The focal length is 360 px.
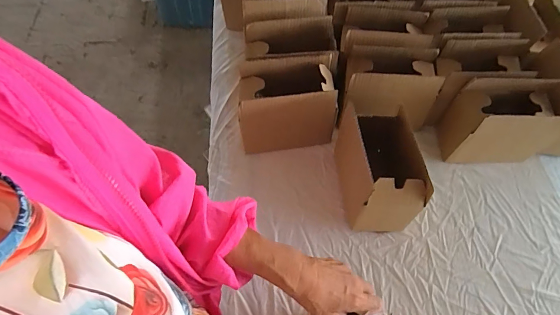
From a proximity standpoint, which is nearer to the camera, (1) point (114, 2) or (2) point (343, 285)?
(2) point (343, 285)

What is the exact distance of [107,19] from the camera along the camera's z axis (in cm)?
208.7

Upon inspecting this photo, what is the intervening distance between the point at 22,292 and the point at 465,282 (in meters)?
0.624

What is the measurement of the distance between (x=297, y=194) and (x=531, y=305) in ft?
1.471

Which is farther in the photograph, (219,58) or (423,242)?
(219,58)

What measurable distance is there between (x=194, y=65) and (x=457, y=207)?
4.927 feet

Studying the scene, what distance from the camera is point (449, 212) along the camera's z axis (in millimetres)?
658

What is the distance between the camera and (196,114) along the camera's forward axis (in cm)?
170.6

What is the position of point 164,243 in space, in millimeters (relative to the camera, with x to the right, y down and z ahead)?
(-95, 72, 308)

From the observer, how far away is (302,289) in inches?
15.05

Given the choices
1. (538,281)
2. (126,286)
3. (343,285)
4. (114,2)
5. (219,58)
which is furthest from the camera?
(114,2)

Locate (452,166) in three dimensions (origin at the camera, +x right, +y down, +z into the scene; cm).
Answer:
(35.9, 1.8, 71.2)

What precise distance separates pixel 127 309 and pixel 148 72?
1.806 m

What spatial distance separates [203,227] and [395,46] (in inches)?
20.37

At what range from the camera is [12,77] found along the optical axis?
0.210 metres

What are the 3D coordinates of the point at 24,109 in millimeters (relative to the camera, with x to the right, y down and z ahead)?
(-141, -27, 214)

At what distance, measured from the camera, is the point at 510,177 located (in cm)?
70.0

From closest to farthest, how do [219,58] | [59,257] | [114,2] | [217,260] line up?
[59,257] → [217,260] → [219,58] → [114,2]

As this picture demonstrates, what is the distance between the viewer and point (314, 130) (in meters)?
0.692

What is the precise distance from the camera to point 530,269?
0.599 metres

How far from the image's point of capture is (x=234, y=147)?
74.7cm

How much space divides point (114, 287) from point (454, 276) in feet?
1.871

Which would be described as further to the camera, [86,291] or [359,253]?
[359,253]
